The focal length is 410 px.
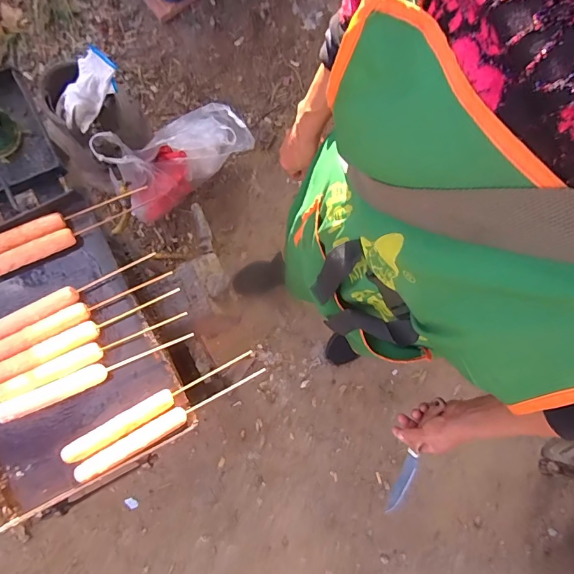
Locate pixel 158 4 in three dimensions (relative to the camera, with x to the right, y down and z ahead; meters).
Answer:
(-0.408, -0.891, 1.361)

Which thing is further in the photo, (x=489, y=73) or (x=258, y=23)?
(x=258, y=23)

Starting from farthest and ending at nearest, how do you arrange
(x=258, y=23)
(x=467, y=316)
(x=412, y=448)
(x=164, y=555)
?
(x=258, y=23), (x=164, y=555), (x=412, y=448), (x=467, y=316)

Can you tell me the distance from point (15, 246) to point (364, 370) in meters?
1.023

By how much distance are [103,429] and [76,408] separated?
2.45 inches

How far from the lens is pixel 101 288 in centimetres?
62.8

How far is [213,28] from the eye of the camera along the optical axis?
54.14 inches

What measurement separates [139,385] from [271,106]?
1082 mm

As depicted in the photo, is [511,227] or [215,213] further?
[215,213]

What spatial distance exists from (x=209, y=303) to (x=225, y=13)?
45.81 inches

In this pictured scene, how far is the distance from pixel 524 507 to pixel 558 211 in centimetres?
142.8

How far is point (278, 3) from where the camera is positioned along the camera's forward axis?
4.637 feet

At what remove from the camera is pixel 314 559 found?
3.995ft

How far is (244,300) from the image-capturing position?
4.419ft

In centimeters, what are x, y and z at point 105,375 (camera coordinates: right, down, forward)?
(-26.1, 12.8, 59.0)

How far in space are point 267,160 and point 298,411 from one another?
815mm

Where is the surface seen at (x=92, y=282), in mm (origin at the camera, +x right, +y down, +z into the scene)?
(-287, -5, 612)

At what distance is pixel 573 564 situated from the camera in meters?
1.190

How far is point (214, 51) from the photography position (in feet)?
4.537

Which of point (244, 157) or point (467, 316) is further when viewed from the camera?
point (244, 157)

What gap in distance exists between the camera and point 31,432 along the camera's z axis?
0.585 meters

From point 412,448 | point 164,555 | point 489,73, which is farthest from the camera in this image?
point 164,555

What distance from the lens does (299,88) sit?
137.8 cm
